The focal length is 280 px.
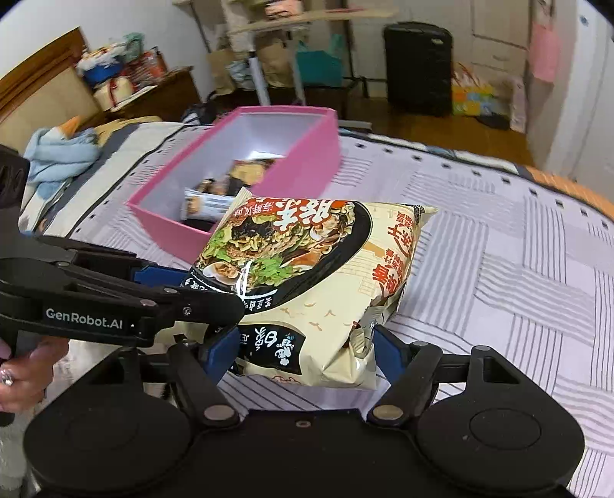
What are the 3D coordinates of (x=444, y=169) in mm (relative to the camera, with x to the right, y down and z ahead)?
(244, -166, 430)

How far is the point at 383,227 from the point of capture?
0.152 metres

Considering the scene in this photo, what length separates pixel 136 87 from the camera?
1.021 meters

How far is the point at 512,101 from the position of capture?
1057 millimetres

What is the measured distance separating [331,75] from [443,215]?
4.429 ft

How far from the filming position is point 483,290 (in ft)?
0.953

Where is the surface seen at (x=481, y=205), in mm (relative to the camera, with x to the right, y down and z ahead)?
(268, -91, 364)

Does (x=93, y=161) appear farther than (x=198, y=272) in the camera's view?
Yes

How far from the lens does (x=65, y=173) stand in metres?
0.693

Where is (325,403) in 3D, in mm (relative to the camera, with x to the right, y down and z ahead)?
(22, 135, 259)

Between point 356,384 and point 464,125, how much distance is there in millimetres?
1633

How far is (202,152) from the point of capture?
0.445 meters

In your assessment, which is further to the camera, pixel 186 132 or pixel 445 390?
pixel 186 132

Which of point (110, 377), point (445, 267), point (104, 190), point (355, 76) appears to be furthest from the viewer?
point (355, 76)

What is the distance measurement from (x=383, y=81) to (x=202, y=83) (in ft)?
3.918

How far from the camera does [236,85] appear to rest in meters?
1.546

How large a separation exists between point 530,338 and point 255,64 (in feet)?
3.708

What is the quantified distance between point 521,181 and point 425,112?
120.7 cm

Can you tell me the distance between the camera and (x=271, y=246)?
0.163 m

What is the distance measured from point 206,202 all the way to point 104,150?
0.863 metres

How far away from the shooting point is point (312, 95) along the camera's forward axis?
4.567ft

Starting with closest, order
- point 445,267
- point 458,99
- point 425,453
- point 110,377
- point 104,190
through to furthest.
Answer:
point 425,453
point 110,377
point 445,267
point 104,190
point 458,99

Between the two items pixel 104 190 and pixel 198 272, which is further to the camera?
pixel 104 190
